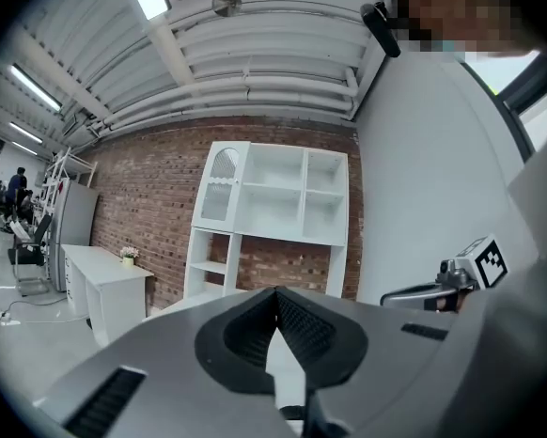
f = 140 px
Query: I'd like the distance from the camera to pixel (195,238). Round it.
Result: about 87 cm
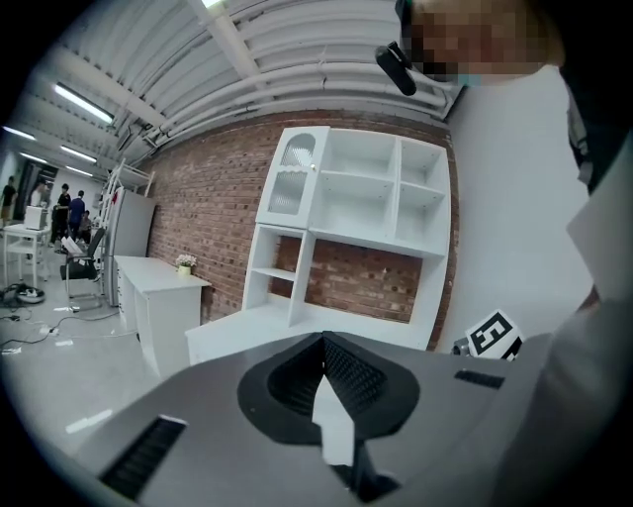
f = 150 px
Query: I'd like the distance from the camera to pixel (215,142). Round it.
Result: about 131 cm
